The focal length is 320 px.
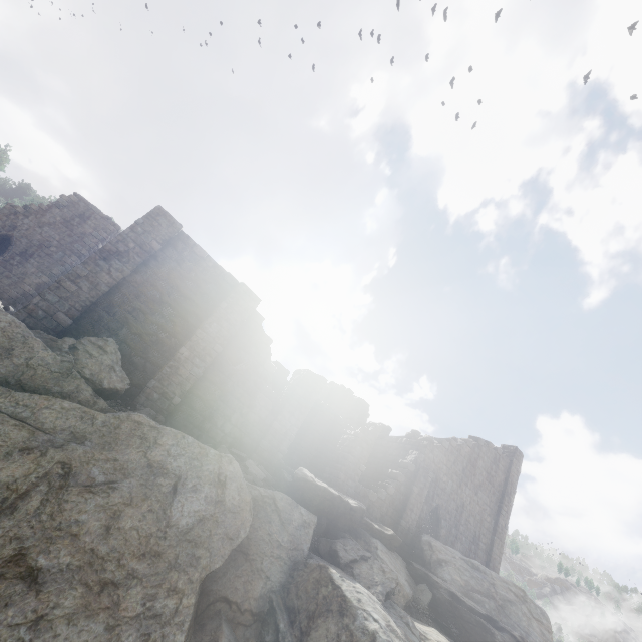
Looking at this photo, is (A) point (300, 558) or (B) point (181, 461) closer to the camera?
(B) point (181, 461)

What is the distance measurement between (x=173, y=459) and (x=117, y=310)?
6916mm

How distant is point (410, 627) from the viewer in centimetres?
925

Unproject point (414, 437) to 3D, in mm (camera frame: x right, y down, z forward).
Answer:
(6442, 8026, 22047)

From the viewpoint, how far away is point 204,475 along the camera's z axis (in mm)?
8742

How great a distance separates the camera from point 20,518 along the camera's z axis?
627cm

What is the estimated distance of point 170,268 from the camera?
542 inches

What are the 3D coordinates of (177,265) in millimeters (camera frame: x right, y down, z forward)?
(-6254, -2419, 13945)

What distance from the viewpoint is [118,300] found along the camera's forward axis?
12.5 meters

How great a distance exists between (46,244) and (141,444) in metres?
24.4

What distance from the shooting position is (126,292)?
1271 cm

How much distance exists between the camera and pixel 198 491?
330 inches

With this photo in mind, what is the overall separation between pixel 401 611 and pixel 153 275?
14772 mm

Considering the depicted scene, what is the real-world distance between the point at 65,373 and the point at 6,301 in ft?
65.6

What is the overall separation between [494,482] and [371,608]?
20.7 metres

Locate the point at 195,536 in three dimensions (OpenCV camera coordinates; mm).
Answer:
(-3047, 5208, 7770)

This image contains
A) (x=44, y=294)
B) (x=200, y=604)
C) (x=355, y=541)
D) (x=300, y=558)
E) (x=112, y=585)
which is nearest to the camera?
(x=112, y=585)

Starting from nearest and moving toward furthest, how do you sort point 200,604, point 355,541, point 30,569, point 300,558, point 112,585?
point 30,569 < point 112,585 < point 200,604 < point 300,558 < point 355,541

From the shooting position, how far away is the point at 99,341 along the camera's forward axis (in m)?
10.4

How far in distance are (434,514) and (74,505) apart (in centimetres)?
2063

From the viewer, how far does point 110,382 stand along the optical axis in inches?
384

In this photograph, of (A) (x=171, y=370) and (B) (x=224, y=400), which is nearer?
(A) (x=171, y=370)

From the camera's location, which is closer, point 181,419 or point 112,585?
point 112,585
